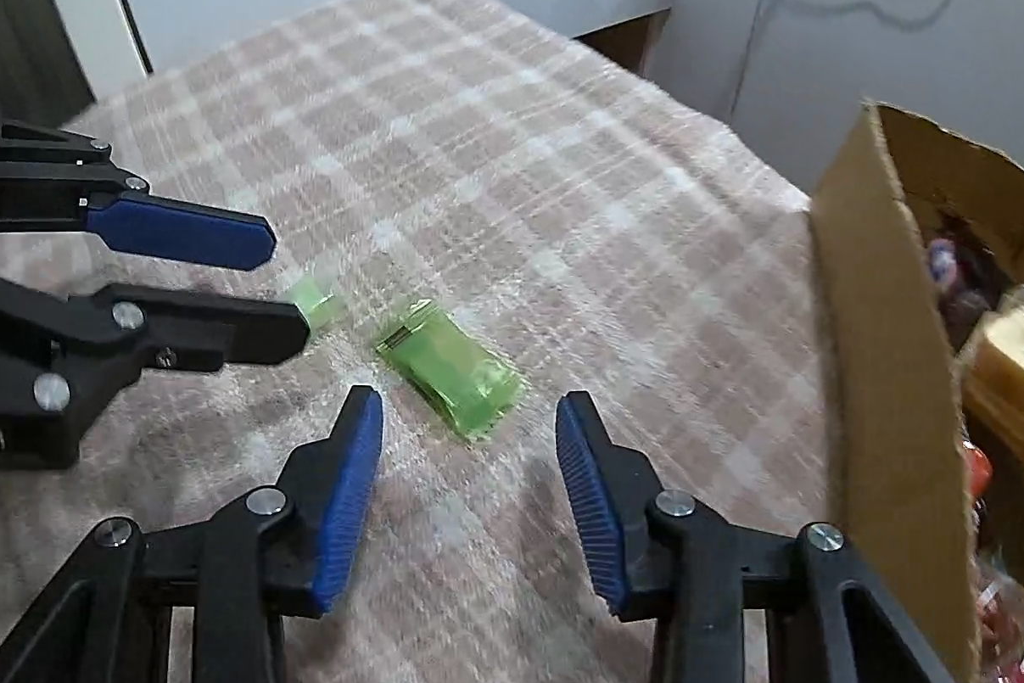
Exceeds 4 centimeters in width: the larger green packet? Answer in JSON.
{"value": false}

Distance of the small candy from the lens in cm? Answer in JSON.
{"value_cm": 16.5}

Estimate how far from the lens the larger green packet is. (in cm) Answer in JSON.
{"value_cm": 15.7}

